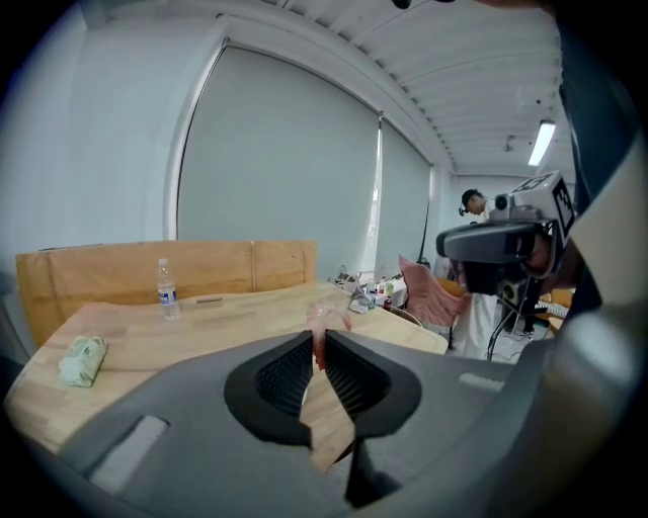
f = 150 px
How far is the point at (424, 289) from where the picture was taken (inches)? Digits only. 51.0
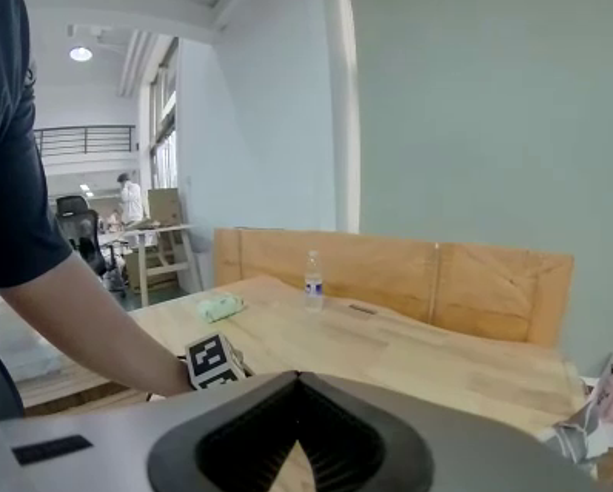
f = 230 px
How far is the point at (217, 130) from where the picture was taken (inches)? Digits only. 71.3
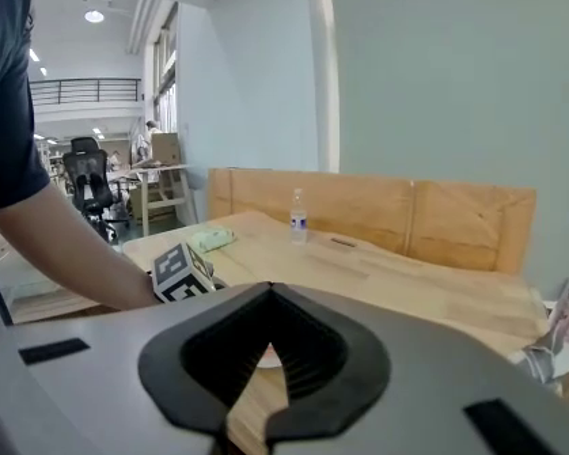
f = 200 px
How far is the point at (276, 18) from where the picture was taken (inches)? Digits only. 34.0
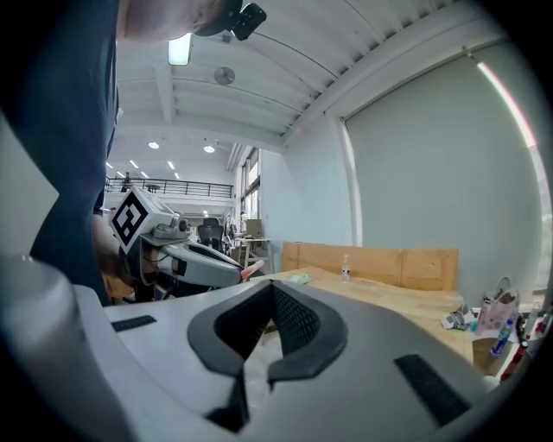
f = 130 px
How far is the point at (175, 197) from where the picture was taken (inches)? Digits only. 213.8
